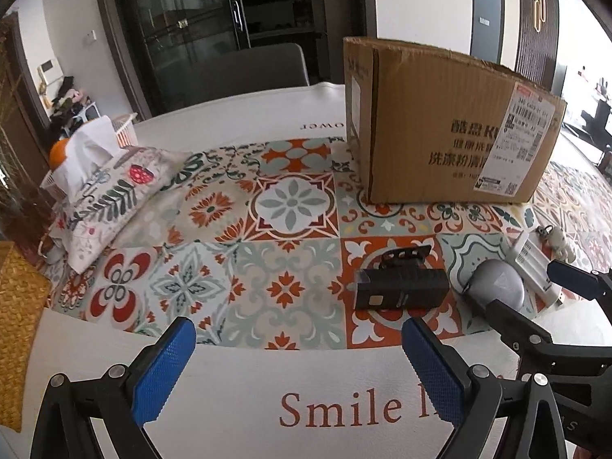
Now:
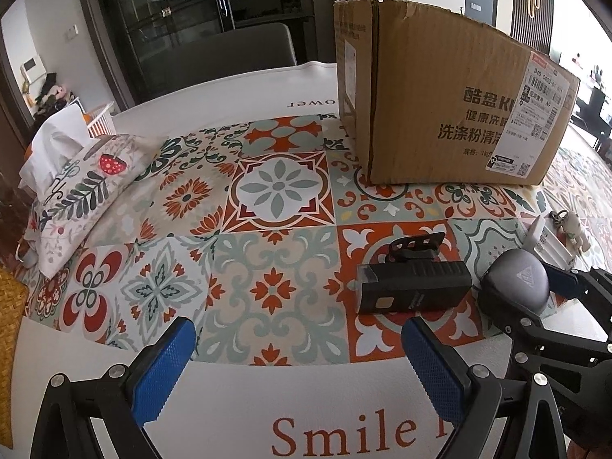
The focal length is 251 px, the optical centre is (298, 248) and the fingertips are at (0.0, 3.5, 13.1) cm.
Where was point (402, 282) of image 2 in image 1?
[390, 284]
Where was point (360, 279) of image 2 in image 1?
[356, 281]
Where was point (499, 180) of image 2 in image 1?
[488, 198]
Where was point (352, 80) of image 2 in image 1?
[357, 113]
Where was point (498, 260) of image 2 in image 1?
[478, 269]
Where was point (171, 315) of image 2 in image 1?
[198, 308]
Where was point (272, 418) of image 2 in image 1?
[281, 393]
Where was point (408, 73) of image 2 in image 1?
[402, 112]
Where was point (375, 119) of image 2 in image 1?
[374, 148]
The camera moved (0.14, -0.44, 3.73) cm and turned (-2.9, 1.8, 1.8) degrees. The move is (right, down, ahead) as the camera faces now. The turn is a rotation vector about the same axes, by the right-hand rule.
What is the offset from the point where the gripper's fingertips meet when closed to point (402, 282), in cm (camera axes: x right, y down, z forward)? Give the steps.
In image 1: (390, 284)
Lens distortion: too large to triangulate
Depth ≈ 12.7 cm
Right of the camera ≈ 5.7 cm
Down from the camera ≈ 1.9 cm
From the fingertips = (right, down, depth) − fingertips = (5.7, 1.9, 12.7) − (0.0, 3.5, 13.1) = (5.7, -1.6, -0.4) cm
Would the fingertips close on that exact spot? no
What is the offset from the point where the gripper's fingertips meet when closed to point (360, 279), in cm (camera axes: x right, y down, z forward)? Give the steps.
In image 1: (356, 281)
Lens distortion: small
Without the rotation = (356, 281) rotated by (2.9, -1.8, -1.8) degrees = (348, 266)
Disparity in y = 266 − 279 = -13 px
Pixels from centre = 266 − 248 = 18 px
Depth = (focal length × move down − pixels from centre × move ahead) / disparity = (251 × (-0.44) − 18 × 3.73) / (-13) = (-110.44 − 67.14) / (-13) = -177.58 / (-13) = 13.7 cm
Right of the camera = (x − centre x) × depth / focal length = (360 − 298) × 13.7 / 251 = 3.4 cm
Down from the camera = (y − centre y) × depth / focal length = (279 − 248) × 13.7 / 251 = 1.7 cm
From the fingertips = (right, down, depth) − fingertips = (3.4, 1.7, 13.7) − (0.0, 3.5, 13.1) = (3.4, -1.8, 0.6) cm
Would the fingertips close on that exact spot? maybe
